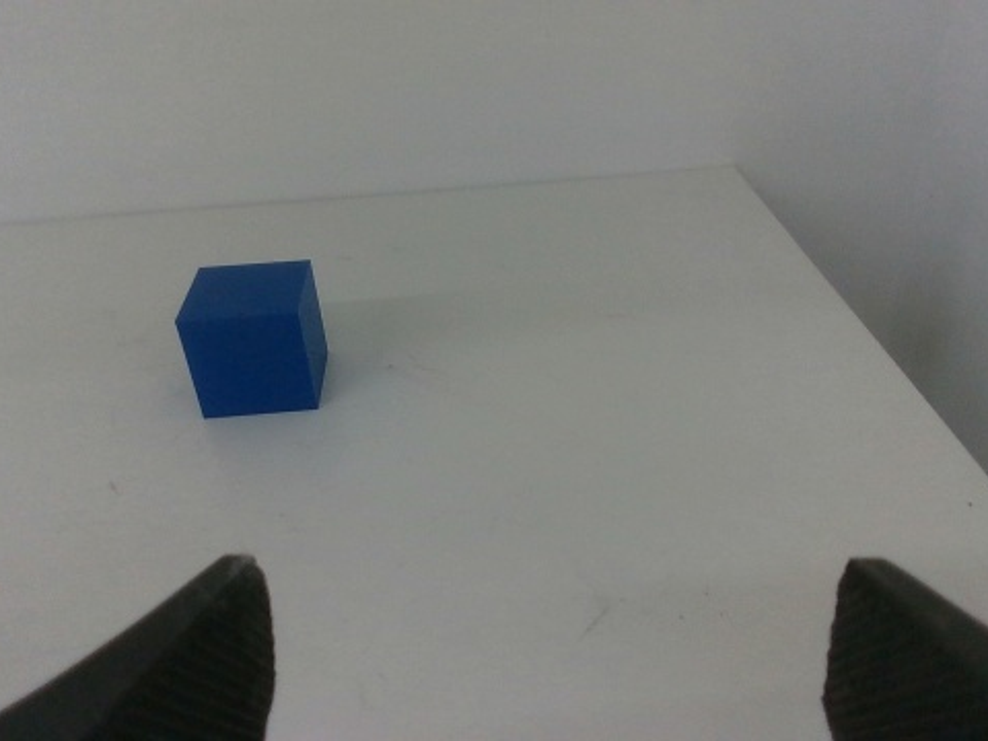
the blue cube at (254, 338) L/R of the gripper: left
the blue cube at (254, 338) forward distance from tips along the tool axis: 27.1 centimetres
